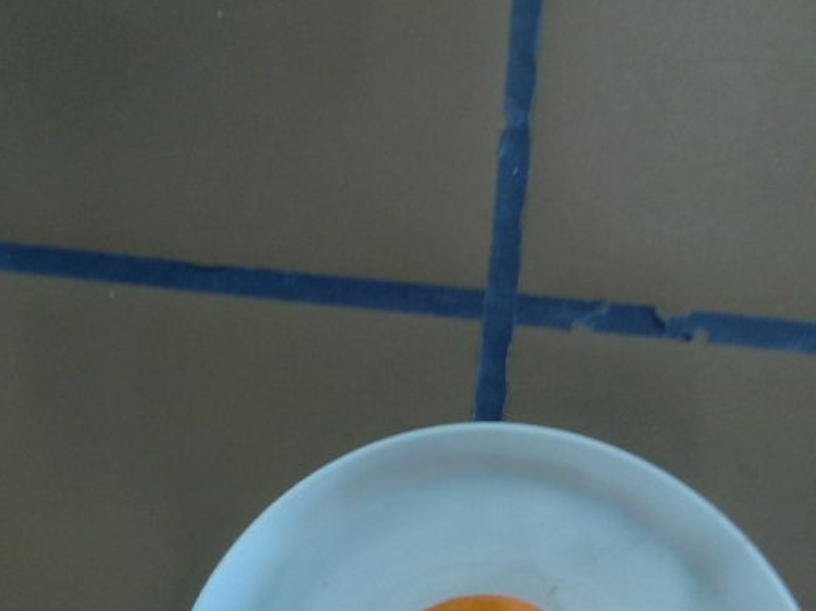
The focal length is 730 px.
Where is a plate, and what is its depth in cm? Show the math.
Location: (357, 551)
Edges: (206, 582), (781, 582)
Span in the image = 781 − 206 = 575 px
True span ≈ 16.0 cm
Depth = focal length × true span ÷ span in the image = 730 × 16.0 ÷ 575 = 20.3 cm
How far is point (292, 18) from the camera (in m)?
0.24
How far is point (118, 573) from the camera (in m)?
0.23
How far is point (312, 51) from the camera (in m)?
0.24
